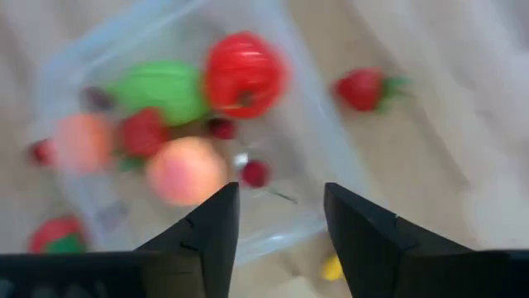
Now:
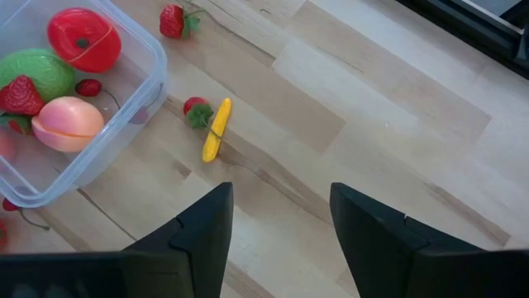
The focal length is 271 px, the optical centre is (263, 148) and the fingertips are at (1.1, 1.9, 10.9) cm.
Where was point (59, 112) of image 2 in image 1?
[183, 167]
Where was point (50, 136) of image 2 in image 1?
[163, 187]
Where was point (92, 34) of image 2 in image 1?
[257, 85]
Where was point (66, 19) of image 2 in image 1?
[235, 62]
